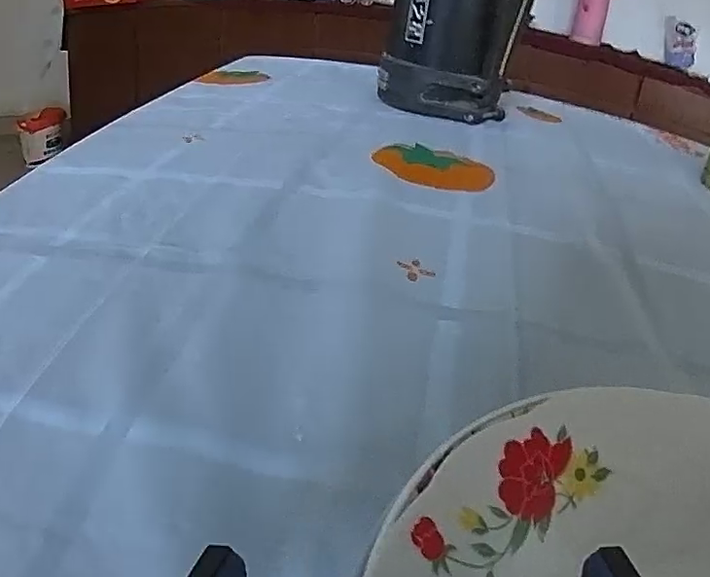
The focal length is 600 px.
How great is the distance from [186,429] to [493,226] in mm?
225

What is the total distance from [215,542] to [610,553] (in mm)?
105

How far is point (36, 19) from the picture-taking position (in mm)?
2674

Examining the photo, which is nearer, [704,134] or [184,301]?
[184,301]

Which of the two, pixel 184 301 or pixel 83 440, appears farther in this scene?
pixel 184 301

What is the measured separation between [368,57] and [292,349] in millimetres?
2130

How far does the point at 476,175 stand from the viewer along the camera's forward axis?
0.42m

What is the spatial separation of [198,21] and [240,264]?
2.25 m

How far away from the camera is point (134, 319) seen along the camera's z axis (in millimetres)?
238

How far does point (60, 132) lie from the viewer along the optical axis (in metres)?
2.67

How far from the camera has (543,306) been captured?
274mm

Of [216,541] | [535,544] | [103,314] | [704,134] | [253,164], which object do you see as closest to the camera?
[535,544]

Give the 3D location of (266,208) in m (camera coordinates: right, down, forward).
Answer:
(-0.050, -0.046, 0.336)

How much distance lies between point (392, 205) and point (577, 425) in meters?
0.23

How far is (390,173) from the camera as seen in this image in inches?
15.78

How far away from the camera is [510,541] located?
0.12 m

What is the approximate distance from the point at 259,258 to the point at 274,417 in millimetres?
110

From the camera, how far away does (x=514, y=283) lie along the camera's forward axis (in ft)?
0.95

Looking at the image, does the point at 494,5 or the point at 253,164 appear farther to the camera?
the point at 494,5

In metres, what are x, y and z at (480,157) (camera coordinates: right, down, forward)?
(0.096, -0.105, 0.457)

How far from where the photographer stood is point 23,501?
0.15m

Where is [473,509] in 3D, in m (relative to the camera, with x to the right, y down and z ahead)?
(0.026, 0.048, 0.124)

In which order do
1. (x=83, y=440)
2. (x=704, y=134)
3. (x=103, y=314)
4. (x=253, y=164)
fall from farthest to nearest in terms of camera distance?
(x=704, y=134)
(x=253, y=164)
(x=103, y=314)
(x=83, y=440)
